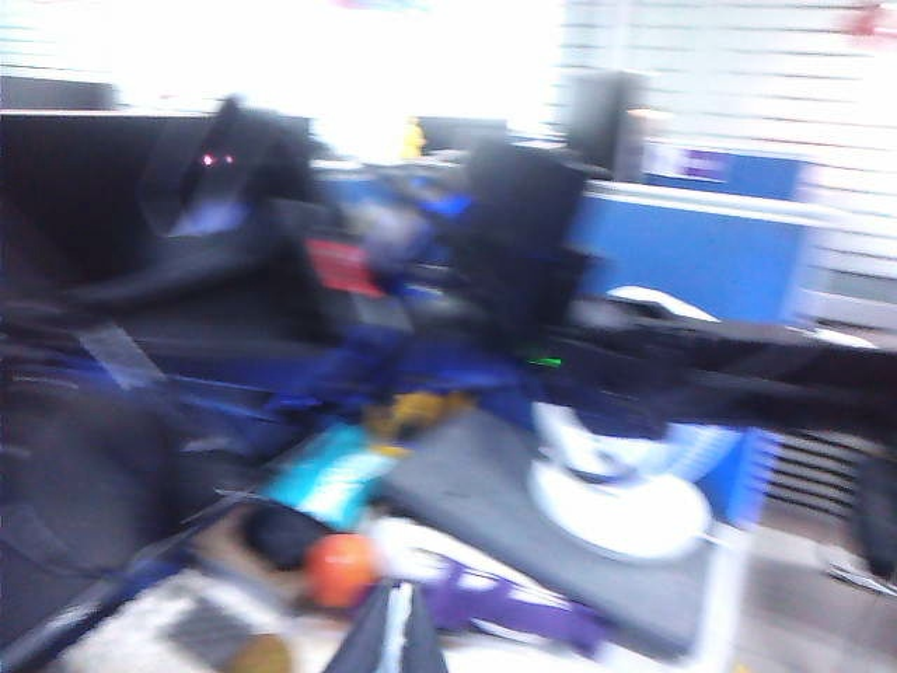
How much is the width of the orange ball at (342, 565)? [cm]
8
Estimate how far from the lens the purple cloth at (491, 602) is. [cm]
68
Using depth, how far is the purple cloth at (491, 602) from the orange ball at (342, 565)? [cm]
17
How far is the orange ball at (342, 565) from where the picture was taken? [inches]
27
